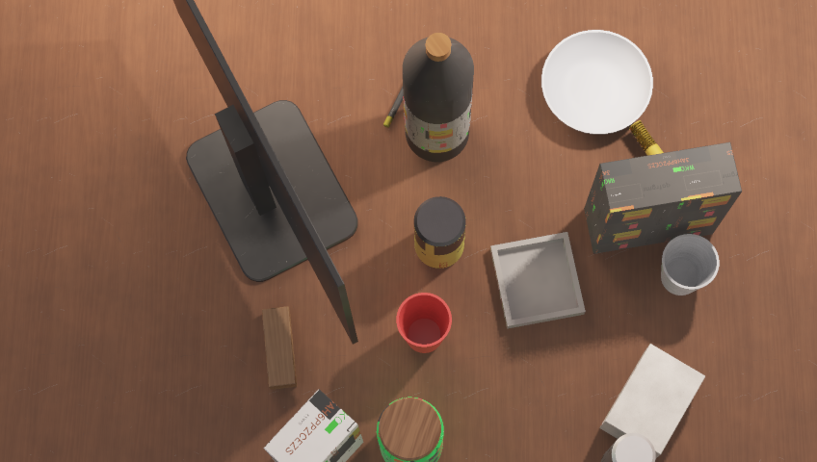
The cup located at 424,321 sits 1.98 m from the camera.
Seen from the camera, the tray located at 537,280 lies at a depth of 2.00 m.
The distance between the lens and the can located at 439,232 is 1.89 m.
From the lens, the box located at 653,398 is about 1.89 m away.
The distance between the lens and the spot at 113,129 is 2.07 m.
